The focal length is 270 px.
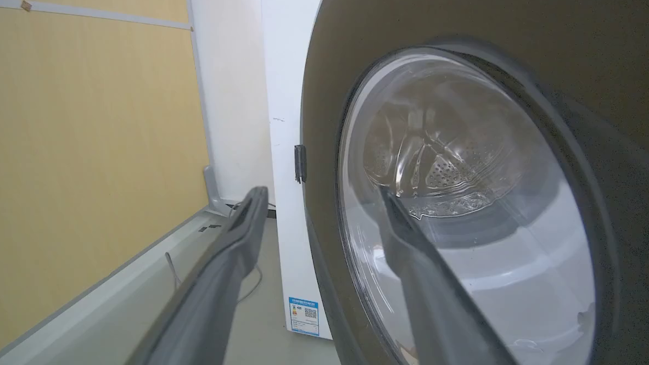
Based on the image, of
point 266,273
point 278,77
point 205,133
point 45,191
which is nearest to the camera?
point 278,77

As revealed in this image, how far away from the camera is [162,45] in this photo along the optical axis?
2.786 feet

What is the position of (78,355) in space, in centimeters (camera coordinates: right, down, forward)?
(-60.7, 42.9, 63.2)

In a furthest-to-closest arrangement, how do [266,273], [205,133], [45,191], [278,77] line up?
[205,133] → [266,273] → [45,191] → [278,77]

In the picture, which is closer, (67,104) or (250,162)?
(67,104)

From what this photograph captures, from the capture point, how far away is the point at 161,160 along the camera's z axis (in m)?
0.913

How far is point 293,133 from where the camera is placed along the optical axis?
1.475ft

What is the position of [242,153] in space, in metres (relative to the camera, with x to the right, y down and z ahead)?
(-0.340, -0.119, 1.112)

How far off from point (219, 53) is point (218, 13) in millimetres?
131

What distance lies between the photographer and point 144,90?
2.686ft

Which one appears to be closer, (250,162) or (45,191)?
(45,191)

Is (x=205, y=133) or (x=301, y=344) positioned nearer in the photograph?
(x=301, y=344)

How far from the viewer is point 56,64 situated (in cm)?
59.4

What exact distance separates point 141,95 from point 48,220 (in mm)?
418

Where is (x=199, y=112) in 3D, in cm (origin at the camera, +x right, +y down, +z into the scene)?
(-49.1, -27.4, 104.4)

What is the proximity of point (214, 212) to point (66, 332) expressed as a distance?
591mm

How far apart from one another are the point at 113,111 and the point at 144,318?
58.9cm

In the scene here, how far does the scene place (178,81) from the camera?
928mm

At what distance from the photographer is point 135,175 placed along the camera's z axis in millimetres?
830

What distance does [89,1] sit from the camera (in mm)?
630

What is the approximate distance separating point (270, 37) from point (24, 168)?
0.640 metres

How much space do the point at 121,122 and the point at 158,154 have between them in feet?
0.515

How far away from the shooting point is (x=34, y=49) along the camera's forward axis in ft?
1.798
